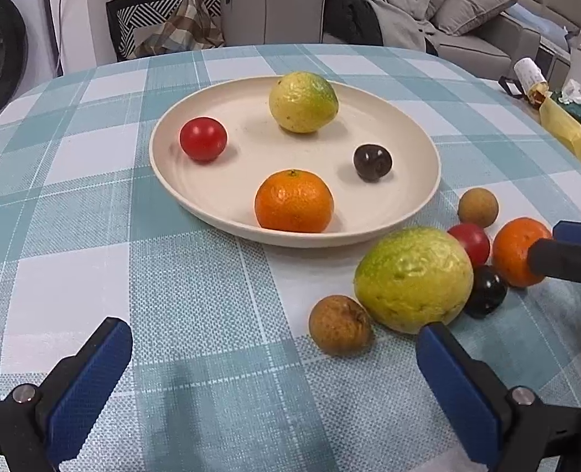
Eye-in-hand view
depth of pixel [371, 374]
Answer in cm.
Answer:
Pixel [371, 374] lies at roughly 13.9 centimeters from the camera.
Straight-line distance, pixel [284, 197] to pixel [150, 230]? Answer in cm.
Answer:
Pixel [284, 197] and pixel [150, 230] are 8.4 centimeters apart.
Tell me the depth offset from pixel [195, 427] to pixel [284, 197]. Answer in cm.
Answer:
The front-to-back separation from pixel [195, 427] back to pixel [284, 197] is 4.3 centimeters.
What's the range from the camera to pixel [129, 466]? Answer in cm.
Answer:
From the viewpoint of this photo, pixel [129, 466] is 10.1 centimeters away.
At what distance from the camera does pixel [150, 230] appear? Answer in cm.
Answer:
Pixel [150, 230] sits 18.7 centimeters from the camera.
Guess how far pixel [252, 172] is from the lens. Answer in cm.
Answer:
The distance from the camera to pixel [252, 172] is 22.2 centimeters.
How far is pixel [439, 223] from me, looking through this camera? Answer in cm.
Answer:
The distance between the lens and pixel [439, 223] is 20.8 centimeters.
